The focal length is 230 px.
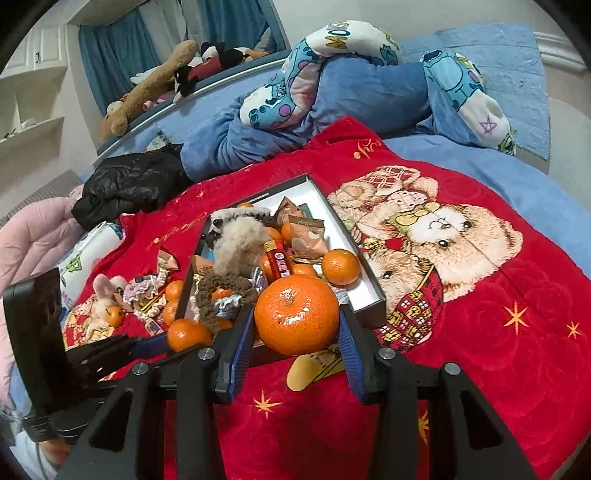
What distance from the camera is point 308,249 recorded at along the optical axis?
254mm

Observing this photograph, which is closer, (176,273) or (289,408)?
(289,408)

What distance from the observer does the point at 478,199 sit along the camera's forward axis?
9.05 inches

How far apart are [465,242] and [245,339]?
239 mm

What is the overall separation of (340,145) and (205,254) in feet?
1.35

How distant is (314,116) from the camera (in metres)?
0.62

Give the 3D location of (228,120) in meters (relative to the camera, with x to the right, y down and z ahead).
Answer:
(-0.250, -0.453, 0.760)

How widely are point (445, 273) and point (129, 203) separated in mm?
977

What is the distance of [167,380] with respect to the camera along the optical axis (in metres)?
0.06

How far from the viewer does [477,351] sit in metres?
0.12

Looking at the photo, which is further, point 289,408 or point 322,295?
point 289,408

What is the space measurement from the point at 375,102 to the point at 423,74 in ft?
0.63

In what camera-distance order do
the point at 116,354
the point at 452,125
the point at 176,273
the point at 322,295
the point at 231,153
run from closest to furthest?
the point at 322,295
the point at 116,354
the point at 176,273
the point at 452,125
the point at 231,153

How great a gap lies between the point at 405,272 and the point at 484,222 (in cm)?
12.9

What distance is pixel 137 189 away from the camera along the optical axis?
719 millimetres

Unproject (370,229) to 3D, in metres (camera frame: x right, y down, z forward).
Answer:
(0.096, -0.014, 0.283)

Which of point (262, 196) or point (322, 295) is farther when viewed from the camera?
point (262, 196)

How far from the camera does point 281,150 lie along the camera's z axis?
0.73m

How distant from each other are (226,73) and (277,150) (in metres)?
0.76

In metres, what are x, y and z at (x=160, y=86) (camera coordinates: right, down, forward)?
(-0.835, -0.971, 1.007)

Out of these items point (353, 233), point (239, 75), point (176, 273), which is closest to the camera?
point (353, 233)

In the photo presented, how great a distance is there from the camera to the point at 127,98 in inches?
38.51

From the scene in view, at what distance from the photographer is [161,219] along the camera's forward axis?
2.152 feet
